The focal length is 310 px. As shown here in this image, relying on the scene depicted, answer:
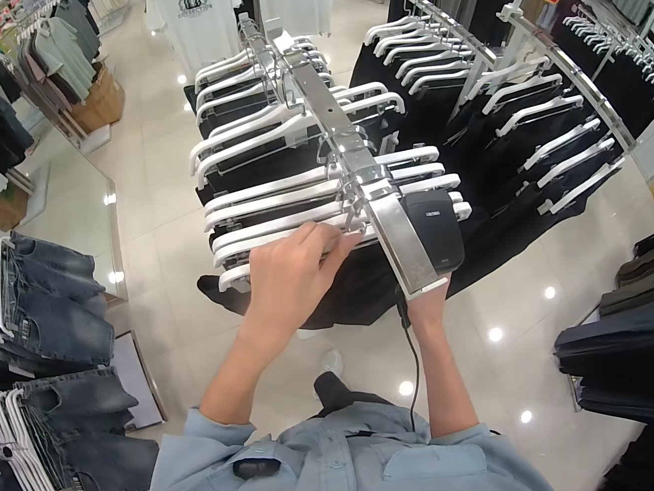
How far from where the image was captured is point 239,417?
36.0 centimetres

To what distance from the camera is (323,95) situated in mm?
297

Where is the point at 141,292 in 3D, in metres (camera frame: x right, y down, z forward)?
(-1.213, 0.315, 1.745)

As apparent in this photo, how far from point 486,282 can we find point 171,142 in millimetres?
2382

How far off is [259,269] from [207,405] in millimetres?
212

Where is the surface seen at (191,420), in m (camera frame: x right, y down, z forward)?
(-0.182, 0.244, 0.344)

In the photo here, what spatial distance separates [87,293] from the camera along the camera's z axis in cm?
105.8

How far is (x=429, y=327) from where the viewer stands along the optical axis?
1.190 feet

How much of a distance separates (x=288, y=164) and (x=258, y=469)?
49.4 cm

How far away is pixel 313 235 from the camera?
302mm

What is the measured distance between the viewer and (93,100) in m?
1.682

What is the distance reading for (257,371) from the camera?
315mm

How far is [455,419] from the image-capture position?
1.201 feet

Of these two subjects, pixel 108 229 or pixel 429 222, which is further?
pixel 108 229

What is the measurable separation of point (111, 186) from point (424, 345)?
7.542ft

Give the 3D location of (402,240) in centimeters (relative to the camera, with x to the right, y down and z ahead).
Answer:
(6.0, -0.4, 24.0)

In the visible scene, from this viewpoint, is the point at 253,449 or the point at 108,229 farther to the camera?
the point at 108,229

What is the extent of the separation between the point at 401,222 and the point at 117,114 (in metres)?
2.849

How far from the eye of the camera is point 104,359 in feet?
3.183

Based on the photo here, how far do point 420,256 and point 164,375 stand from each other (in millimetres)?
1875
